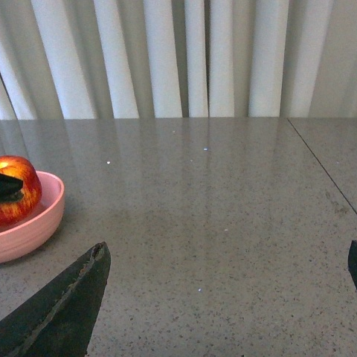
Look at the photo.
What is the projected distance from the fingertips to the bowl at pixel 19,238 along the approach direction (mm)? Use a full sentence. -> The along-axis distance from the fingertips to the bowl at pixel 19,238 works out to 127 millimeters.
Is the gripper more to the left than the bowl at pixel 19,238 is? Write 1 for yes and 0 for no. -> 0
